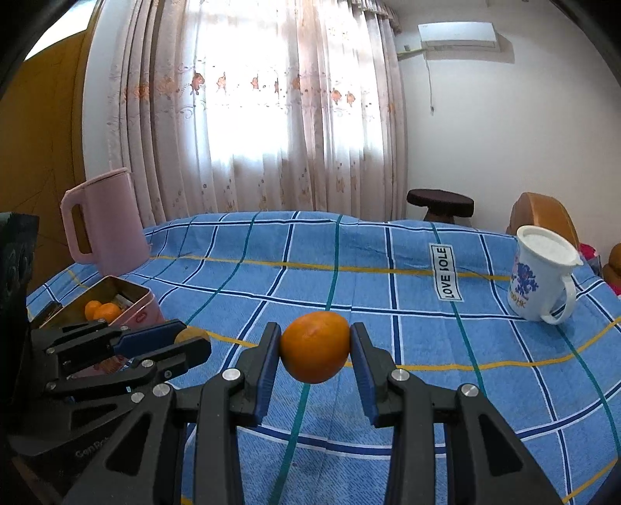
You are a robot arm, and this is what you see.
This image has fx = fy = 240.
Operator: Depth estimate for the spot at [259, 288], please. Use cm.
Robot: 31.5 cm
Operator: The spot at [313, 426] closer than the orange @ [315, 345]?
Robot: no
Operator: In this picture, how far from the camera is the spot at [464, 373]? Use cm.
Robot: 16.3 cm
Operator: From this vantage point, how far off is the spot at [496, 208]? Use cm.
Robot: 170.7 cm
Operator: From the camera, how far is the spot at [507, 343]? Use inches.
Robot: 7.1 in
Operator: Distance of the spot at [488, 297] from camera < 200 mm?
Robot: no
